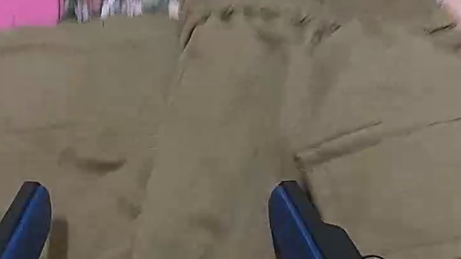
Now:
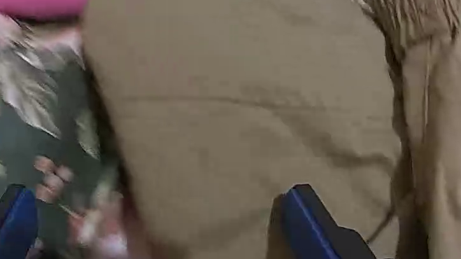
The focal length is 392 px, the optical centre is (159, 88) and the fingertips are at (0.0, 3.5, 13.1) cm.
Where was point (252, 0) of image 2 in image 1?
[37, 50]
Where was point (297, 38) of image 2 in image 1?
[65, 70]
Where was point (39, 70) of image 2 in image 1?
out of view
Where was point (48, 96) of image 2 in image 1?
out of view
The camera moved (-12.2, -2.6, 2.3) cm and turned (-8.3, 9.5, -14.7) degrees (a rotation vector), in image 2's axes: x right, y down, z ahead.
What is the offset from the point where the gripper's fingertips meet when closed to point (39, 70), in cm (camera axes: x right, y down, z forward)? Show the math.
In image 1: out of view, so can't triangulate
Estimated depth: about 13.6 cm
Right of the camera = (x - centre x) * depth / focal length = (39 - 159) * 13.6 / 392 = -4.2 cm
Down from the camera = (y - centre y) * depth / focal length = (70 - 88) * 13.6 / 392 = -0.6 cm
From the fingertips = (right, down, depth) - fingertips = (-4.2, -0.6, 13.6) - (0.0, 3.5, 13.1) = (-4.2, -4.1, 0.5) cm
Between the fingers? no
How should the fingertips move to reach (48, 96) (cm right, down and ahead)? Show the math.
In image 1: out of view, so can't triangulate
Estimated depth: about 13.6 cm
Right of the camera: about -4.0 cm
Down from the camera: about 0.3 cm
From the fingertips = (right, down, depth) - fingertips = (-4.0, 0.3, 13.6) - (0.0, 3.5, 13.1) = (-4.0, -3.2, 0.5) cm
Between the fingers? no
